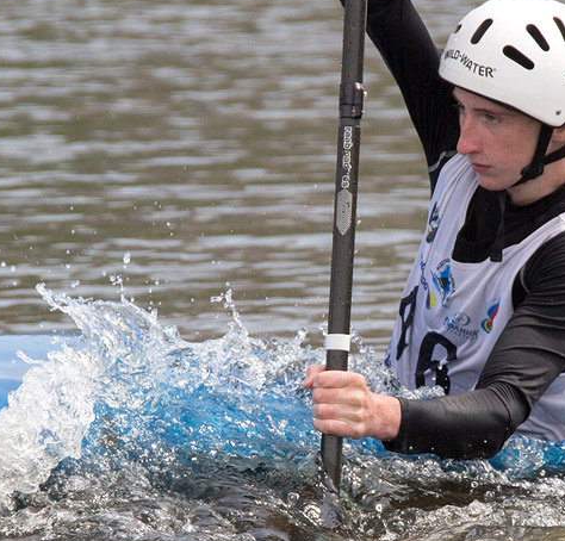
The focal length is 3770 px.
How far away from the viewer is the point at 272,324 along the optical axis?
58.9ft

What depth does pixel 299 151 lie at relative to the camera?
2475 cm

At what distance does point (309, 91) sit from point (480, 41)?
52.3 ft

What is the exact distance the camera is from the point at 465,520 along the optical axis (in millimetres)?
12533

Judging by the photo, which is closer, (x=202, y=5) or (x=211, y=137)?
(x=211, y=137)

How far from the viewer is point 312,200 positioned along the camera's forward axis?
22.7 metres

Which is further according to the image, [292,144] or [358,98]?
[292,144]

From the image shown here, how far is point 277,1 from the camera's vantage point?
34.0m

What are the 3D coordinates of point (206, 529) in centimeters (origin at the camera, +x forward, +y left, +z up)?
(1258, 25, -87)

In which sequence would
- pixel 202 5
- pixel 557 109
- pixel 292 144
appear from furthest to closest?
1. pixel 202 5
2. pixel 292 144
3. pixel 557 109

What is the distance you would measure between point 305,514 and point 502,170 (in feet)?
4.54

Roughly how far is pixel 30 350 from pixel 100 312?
34cm

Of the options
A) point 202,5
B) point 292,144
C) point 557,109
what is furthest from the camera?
point 202,5

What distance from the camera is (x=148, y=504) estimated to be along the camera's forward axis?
42.3 ft

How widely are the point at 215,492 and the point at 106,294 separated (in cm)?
628

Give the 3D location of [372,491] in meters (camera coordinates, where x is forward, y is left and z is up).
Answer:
(12.73, -0.30, -0.75)

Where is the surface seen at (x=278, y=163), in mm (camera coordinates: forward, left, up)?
(24229, 27, 687)

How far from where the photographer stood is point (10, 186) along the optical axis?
23588 mm

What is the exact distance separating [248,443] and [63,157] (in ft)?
39.3

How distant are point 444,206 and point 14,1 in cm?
2193

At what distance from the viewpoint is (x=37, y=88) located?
2844 centimetres

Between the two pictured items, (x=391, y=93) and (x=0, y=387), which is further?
(x=391, y=93)

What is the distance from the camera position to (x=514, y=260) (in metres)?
12.1
